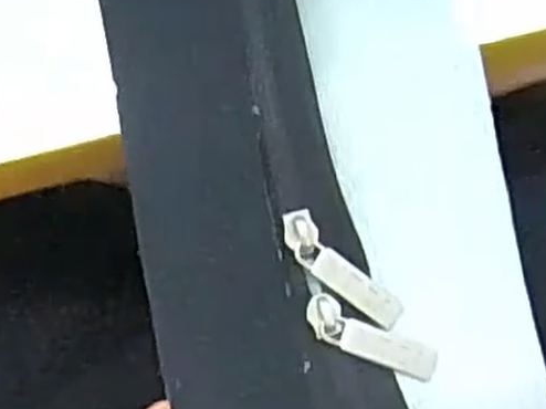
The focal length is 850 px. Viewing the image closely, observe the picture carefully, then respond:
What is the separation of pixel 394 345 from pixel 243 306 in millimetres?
46

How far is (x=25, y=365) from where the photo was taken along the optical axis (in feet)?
1.394

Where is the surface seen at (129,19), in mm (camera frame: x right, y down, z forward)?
(-41, -54, 249)

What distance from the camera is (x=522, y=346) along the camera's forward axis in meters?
0.258

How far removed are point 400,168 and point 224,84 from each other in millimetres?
57

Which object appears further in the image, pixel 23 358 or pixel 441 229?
pixel 23 358

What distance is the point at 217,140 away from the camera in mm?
245

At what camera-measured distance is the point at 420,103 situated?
0.249 m

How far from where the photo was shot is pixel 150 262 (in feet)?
0.787

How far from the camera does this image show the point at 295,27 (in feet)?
0.807

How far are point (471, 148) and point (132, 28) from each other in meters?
0.106

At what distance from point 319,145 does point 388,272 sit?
0.043 meters

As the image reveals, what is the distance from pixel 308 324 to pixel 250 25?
0.088 meters

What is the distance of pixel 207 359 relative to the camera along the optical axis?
9.48 inches

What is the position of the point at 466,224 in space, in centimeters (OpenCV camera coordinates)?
(5.9, 0.6, 25.6)

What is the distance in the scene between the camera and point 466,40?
0.249 meters

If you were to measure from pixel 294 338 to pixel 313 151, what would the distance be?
54 mm

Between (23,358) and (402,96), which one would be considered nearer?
(402,96)

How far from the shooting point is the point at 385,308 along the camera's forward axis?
0.250 meters

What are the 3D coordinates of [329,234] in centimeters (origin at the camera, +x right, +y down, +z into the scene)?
(1.7, 0.9, 24.9)
